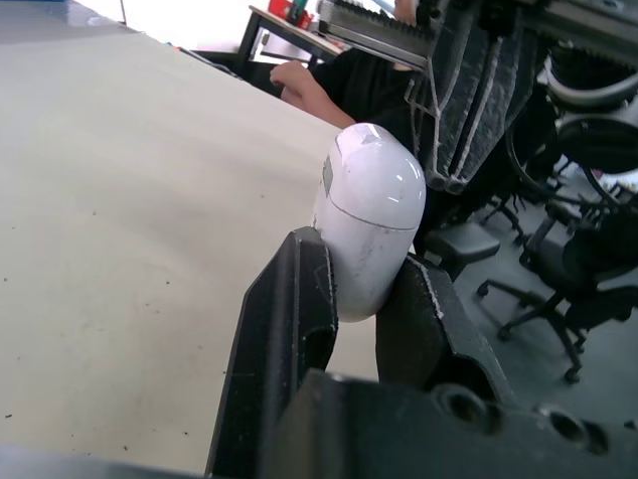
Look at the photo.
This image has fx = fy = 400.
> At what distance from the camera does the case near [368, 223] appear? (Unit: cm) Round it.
8 cm.
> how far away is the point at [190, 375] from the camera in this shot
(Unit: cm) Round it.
16 cm.
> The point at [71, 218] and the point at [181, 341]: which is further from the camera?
The point at [71, 218].
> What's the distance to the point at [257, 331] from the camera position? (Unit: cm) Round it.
6 cm.
